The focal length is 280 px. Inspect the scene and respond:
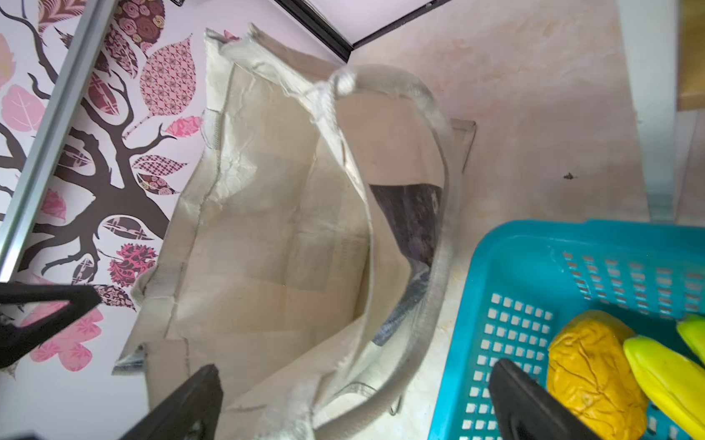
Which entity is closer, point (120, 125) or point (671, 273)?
point (671, 273)

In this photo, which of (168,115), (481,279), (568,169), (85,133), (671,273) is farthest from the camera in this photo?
(168,115)

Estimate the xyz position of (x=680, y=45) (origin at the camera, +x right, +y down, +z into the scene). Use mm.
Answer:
(103, -51, 86)

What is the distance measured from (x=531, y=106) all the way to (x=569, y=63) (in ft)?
0.165

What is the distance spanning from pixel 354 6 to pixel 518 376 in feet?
2.398

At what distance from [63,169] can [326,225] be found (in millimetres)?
491

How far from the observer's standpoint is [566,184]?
0.882 ft

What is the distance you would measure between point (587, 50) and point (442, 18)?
263 mm

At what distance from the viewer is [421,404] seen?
12.56 inches

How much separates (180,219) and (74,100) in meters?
0.362

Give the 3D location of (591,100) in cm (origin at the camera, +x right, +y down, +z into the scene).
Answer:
(23.6, -11.1, 27.2)

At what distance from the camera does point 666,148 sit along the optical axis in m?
0.130

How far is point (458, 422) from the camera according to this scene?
0.643 feet

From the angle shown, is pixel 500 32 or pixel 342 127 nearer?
pixel 342 127

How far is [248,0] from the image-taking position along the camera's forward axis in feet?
2.019

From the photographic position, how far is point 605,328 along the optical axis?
187 mm

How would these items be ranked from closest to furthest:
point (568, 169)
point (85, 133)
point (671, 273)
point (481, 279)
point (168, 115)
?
point (671, 273)
point (481, 279)
point (568, 169)
point (85, 133)
point (168, 115)

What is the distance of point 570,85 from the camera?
290 millimetres

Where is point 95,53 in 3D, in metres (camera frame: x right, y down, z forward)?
(-0.431, -0.262, 0.471)

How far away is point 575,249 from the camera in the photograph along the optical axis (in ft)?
0.560

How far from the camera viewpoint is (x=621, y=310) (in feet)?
0.683

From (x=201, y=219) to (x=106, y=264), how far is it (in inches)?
15.51

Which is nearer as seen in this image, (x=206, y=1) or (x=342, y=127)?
(x=342, y=127)
